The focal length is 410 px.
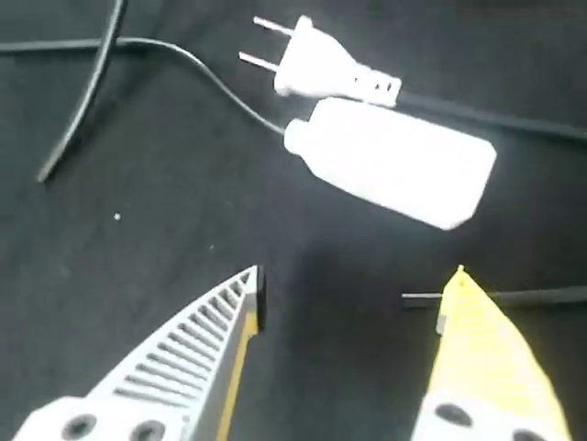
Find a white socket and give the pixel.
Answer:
[394,161]

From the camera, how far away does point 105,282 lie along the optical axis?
0.568 ft

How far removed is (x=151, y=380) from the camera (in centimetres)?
8.6

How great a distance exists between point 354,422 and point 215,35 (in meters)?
0.171

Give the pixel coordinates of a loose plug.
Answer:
[321, 69]

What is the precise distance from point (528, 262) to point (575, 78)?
0.230ft

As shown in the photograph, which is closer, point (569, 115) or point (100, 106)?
point (569, 115)

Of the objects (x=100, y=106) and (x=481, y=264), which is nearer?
(x=481, y=264)

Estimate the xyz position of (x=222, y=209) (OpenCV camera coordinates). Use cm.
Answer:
(-2.8, -0.4, 17.0)

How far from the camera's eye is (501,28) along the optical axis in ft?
0.529

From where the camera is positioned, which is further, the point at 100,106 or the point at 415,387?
the point at 100,106

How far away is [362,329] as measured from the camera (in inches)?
6.17

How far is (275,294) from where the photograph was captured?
6.55 inches

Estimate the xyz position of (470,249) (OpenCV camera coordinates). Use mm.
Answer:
(64, 11, 150)

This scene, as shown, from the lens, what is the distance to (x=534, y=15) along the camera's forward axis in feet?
0.521

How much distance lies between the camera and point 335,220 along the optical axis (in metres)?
0.164

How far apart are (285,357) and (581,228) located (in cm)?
11.6

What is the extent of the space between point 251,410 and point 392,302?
70 millimetres

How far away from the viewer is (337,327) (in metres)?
0.159
